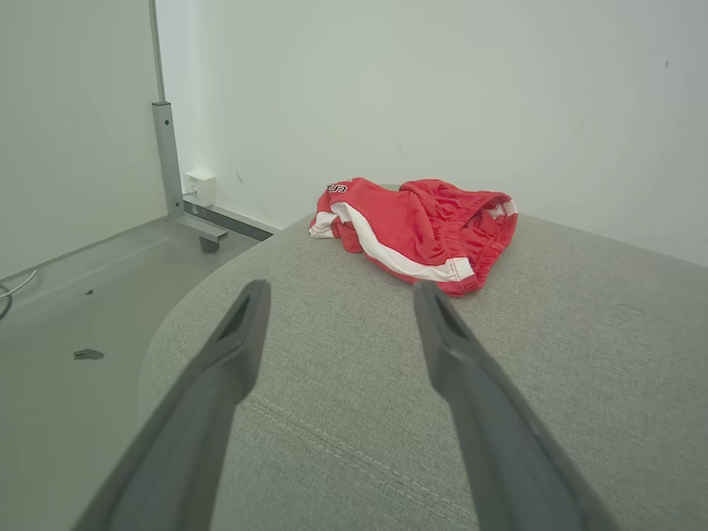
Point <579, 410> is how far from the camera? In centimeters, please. It's roughly 24.5 cm from the lens.
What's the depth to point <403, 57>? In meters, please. I'd estimate 0.713 m.
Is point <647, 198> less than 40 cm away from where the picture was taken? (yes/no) no
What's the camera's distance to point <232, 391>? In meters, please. I'd estimate 0.076 m.
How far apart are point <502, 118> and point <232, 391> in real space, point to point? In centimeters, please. ~74.3 cm
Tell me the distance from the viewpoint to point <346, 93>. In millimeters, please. 787 mm.
